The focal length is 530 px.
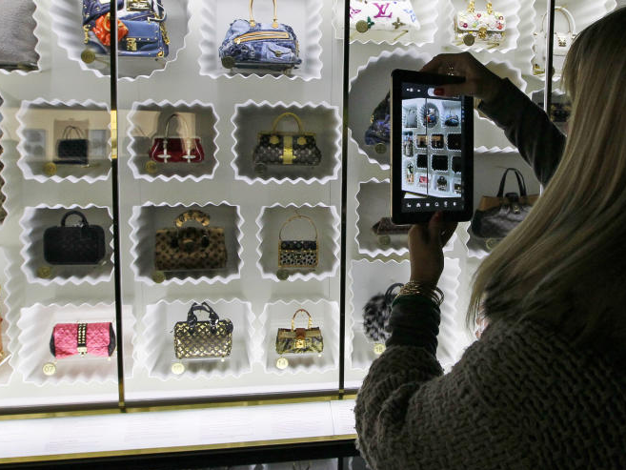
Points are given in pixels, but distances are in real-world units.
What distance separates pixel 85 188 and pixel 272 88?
1.02 meters

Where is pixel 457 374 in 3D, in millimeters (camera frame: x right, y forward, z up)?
(217, 795, -207)

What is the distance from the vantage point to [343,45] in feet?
7.61

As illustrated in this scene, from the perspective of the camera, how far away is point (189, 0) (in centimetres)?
254

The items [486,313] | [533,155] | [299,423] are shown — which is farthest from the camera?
[299,423]

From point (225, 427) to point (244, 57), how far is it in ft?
5.32

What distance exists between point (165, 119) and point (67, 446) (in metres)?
1.46

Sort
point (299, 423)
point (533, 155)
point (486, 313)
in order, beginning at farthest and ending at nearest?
1. point (299, 423)
2. point (533, 155)
3. point (486, 313)

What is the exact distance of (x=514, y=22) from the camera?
8.37 ft

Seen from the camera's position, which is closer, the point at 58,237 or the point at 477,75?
the point at 477,75

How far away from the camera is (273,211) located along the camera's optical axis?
281 cm

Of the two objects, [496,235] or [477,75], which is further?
[496,235]

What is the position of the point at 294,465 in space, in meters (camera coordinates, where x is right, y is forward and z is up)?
(-0.07, 2.33, -0.98)

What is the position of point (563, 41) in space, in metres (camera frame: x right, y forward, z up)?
(1.25, 2.56, 0.97)

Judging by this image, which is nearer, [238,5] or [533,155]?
[533,155]

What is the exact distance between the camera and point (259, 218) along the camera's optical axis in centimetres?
251

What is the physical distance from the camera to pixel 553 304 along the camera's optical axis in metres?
0.71

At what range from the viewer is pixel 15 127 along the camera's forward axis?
244 centimetres

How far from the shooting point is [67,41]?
242 centimetres

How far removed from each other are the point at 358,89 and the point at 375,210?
2.12 ft

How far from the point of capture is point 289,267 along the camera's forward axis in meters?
2.58

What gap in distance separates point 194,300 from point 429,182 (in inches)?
64.2

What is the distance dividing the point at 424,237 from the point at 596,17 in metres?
2.10
